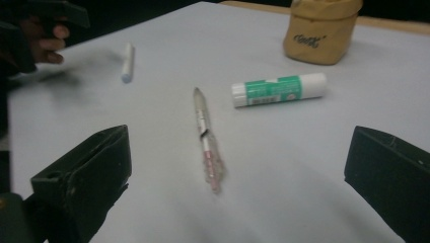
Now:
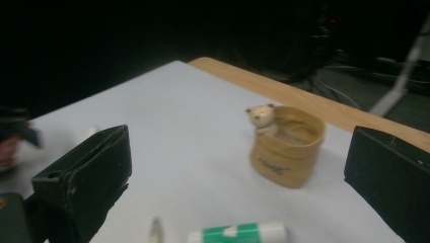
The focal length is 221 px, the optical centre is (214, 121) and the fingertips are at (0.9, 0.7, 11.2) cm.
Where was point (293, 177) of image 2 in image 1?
[329, 48]
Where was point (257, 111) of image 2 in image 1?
out of view
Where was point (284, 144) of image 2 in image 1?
[322, 4]
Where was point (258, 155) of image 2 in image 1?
[293, 33]
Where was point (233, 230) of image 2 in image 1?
[274, 80]
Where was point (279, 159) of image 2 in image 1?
[315, 27]
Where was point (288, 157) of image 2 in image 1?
[325, 20]
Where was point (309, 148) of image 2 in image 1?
[349, 4]
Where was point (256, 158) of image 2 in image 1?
[290, 39]
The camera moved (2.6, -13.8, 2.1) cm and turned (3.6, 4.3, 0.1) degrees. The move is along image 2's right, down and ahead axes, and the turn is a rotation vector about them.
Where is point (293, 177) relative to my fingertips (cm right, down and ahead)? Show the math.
In image 1: (329, 48)
Lens distortion: small
Corrected for the turn = (329, 48) rotated by (-3.6, -4.3, -0.1) degrees = (307, 65)
Shift in y = 65 - 177 = -112 px
Pixels from centre = 65 - 121 = -56 px
Depth = (focal length · move down - pixels from centre · move ahead) / shift = (221 · (-13.8) - (-56) · 2.1) / (-112) = (-3049.8 - (-117.6)) / (-112) = -2932.2 / (-112) = 26.2 cm
Right of the camera = (x - centre x) · depth / focal length = (293 - 214) · 26.2 / 221 = 9.4 cm
Down from the camera = (y - centre y) · depth / focal length = (177 - 121) · 26.2 / 221 = 6.6 cm
Offset = (right, down, depth) - fingertips = (9.4, 6.6, 26.2) - (0.9, 0.7, 11.2) = (8.5, 5.9, 15.0) cm
Would closing now pinch that exact spot? no
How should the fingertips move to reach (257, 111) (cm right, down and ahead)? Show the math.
In image 1: out of view, so can't triangulate
Depth by eye ≈ 24.2 cm
Right of the camera = (x - centre x) · depth / focal length = (257 - 214) · 24.2 / 221 = 4.7 cm
Down from the camera = (y - centre y) · depth / focal length = (111 - 121) · 24.2 / 221 = -1.1 cm
Offset = (right, down, depth) - fingertips = (4.7, -1.1, 24.2) - (0.9, 0.7, 11.2) = (3.8, -1.8, 13.0) cm
Would closing now pinch that exact spot? no
